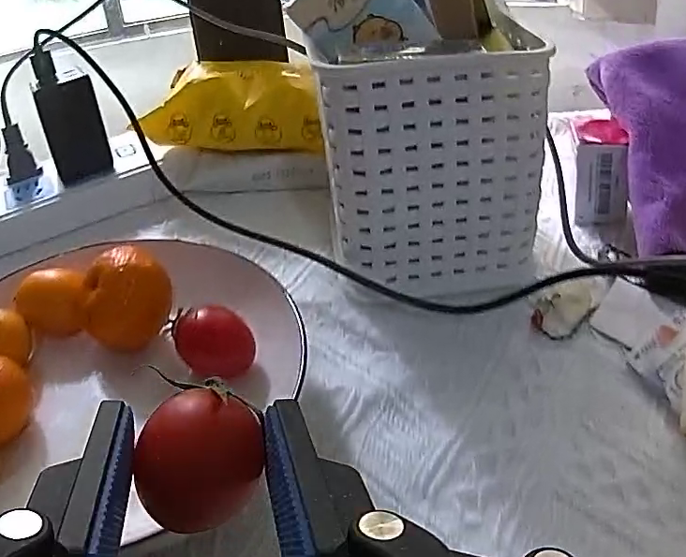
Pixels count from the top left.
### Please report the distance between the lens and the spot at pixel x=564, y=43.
68.7 in

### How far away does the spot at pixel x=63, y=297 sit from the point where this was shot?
9.4 in

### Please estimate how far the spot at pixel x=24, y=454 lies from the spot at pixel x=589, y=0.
80.3 in

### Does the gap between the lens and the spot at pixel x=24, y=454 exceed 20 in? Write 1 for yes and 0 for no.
0

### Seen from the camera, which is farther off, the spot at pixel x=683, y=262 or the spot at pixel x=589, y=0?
the spot at pixel x=589, y=0

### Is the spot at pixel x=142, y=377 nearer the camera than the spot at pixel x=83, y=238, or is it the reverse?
the spot at pixel x=142, y=377

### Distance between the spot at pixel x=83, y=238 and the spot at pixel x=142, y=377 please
5.6 in

